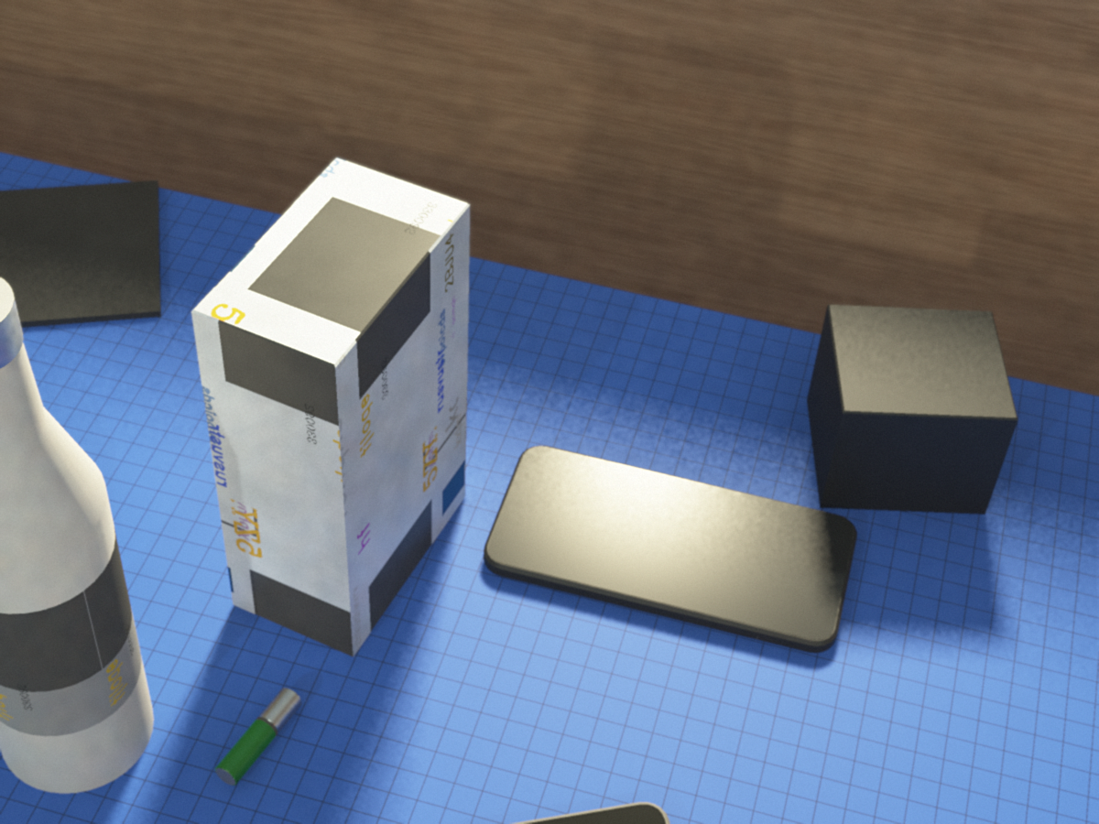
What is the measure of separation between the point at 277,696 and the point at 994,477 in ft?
1.077

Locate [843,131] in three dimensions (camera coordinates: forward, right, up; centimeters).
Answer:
(100.5, 16.9, 16.2)

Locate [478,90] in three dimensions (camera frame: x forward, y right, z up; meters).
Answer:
(1.056, -0.043, 0.195)

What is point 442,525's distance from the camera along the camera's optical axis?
30.49 inches

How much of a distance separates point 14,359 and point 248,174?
63.4cm

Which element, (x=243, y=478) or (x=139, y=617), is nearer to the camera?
(x=243, y=478)

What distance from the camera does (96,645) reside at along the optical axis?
0.624 m

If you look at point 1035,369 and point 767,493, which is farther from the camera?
point 1035,369

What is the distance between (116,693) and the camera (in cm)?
65.1

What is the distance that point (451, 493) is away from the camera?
0.770 m

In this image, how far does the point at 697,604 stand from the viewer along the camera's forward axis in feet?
2.439

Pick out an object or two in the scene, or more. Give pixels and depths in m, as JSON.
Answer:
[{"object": "phone", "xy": [674, 547], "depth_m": 0.765}]

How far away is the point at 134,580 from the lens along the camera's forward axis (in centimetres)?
74.9

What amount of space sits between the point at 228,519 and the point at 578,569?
0.154 meters

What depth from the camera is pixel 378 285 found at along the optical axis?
0.632 m

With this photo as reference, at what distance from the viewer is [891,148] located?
1004 mm

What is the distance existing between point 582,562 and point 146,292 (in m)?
0.272

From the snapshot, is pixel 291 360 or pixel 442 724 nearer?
pixel 291 360
